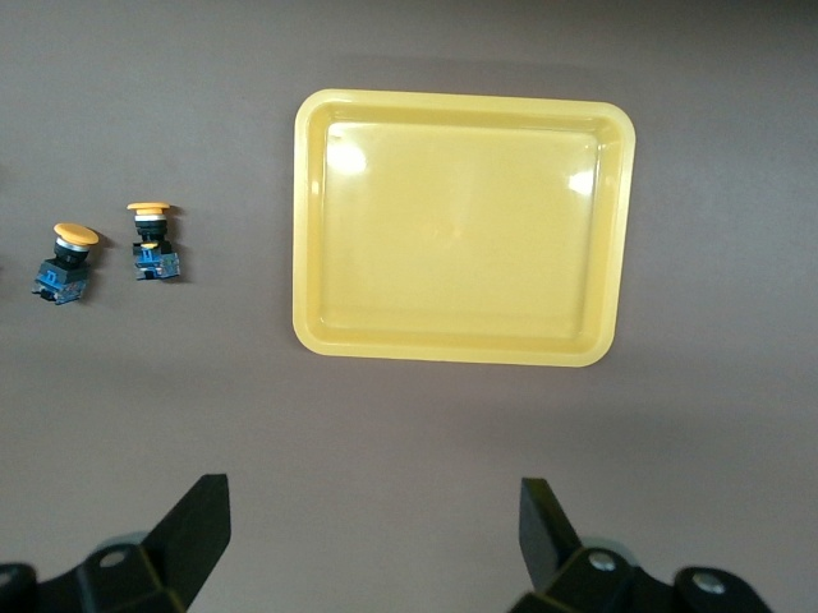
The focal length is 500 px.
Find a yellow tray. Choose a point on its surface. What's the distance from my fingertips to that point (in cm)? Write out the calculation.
Where the fingertips would meet: at (379, 488), depth ≈ 16.4 cm
Yellow tray: at (462, 220), depth ≈ 52.0 cm
Forward = object depth - fingertip depth = 52.0 - 16.4 = 35.6 cm
Right of the fingertips ≈ 6.3 cm
Down from the fingertips ≈ -15.2 cm
Distance = √(forward² + right² + down²) = √(35.6² + 6.3² + (-15.2)²) = 39.2 cm
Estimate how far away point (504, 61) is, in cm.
49.6
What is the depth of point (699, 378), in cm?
54.3
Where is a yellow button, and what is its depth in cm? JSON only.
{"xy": [78, 235], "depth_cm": 50.0}
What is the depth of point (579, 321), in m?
0.536
